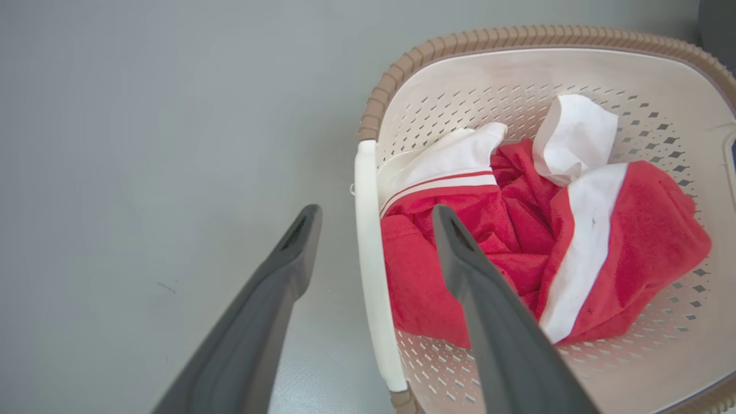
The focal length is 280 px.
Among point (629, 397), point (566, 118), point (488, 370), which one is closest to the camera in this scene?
point (488, 370)

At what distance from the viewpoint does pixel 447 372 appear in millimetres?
186

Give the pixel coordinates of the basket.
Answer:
[506,35]

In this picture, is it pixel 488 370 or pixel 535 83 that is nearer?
pixel 488 370

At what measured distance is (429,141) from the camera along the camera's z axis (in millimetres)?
241

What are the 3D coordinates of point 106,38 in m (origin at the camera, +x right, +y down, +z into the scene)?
(-0.266, -0.163, 0.274)

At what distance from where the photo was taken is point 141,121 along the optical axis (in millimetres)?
269

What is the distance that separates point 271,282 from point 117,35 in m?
0.360

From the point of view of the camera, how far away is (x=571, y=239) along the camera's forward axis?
176 millimetres

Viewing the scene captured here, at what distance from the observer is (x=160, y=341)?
24.0 cm

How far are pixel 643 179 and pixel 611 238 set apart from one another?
0.147 ft

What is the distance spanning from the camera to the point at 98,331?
0.237 meters

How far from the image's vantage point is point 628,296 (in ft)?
0.602

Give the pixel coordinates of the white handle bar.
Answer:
[371,259]

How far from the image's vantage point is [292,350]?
0.248 metres

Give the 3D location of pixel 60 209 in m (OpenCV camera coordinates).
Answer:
(-0.284, 0.011, 0.248)

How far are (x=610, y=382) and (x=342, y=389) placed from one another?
0.198m

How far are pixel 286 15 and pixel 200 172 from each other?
18.9cm

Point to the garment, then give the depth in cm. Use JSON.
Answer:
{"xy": [632, 230], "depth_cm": 18.4}

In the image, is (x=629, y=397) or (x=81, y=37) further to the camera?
(x=81, y=37)
